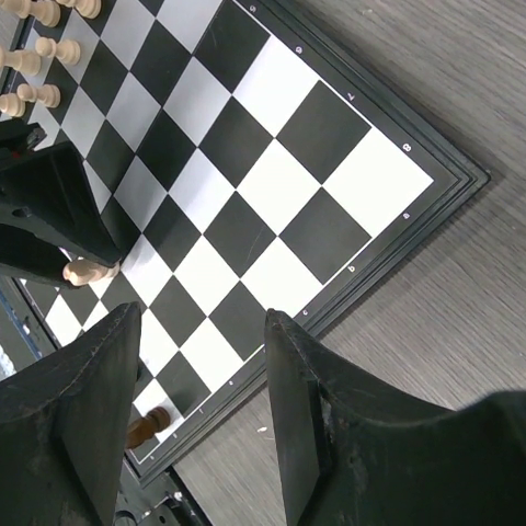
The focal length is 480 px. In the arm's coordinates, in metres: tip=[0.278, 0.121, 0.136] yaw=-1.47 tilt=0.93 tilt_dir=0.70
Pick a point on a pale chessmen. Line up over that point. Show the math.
Pale chessmen: at (61, 49)
Spot straight below the gripper: (331, 271)
Offset right in the image ≈ -0.192 m
Offset up in the image ≈ 0.133 m
Image right, in the arm's axes = (cos(yaw), sin(yaw)) = (cos(-1.47), sin(-1.47)) = (0.101, -0.995)
Image up, in the arm's axes = (-sin(yaw), cos(yaw)) = (0.995, 0.101)
Move = offset right × image right + offset up × image up = -0.192 × (0.101, -0.995) + 0.133 × (0.995, 0.101) = (0.113, 0.204) m
New position = tip + move = (0.278, 0.121) + (0.113, 0.204) = (0.391, 0.325) m
Length of the move = √(0.113² + 0.204²) = 0.233 m
Already lined up (within 0.02 m)? 0.233 ≥ 0.02, so no
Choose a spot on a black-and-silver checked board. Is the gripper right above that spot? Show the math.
Black-and-silver checked board: at (272, 183)
Spot straight below the gripper: (331, 271)
Offset right in the image ≈ -0.034 m
Offset up in the image ≈ 0.044 m
Image right, in the arm's axes = (cos(yaw), sin(yaw)) = (cos(-1.47), sin(-1.47)) = (0.101, -0.995)
Image up, in the arm's axes = (-sin(yaw), cos(yaw)) = (0.995, 0.101)
Move = offset right × image right + offset up × image up = -0.034 × (0.101, -0.995) + 0.044 × (0.995, 0.101) = (0.040, 0.038) m
New position = tip + move = (0.278, 0.121) + (0.040, 0.038) = (0.318, 0.159) m
Length of the move = √(0.040² + 0.038²) = 0.055 m
Lined up (within 0.02 m)? 0.055 ≥ 0.02, so no
